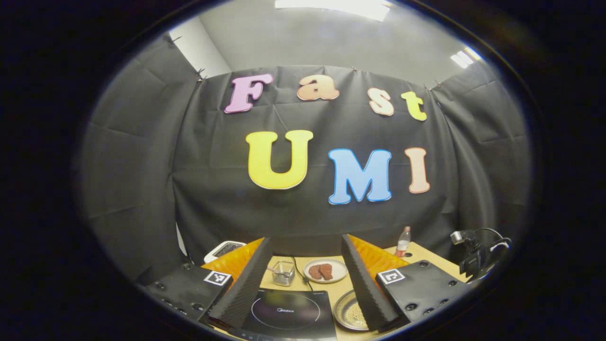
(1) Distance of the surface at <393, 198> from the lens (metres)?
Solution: 0.800
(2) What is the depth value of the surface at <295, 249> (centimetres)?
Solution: 77.1
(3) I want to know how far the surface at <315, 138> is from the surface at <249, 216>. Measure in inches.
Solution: 24.5
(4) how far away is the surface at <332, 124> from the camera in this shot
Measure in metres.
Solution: 0.842
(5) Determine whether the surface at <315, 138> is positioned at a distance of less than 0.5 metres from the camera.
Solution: no
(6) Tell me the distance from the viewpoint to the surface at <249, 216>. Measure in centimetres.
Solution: 77.7
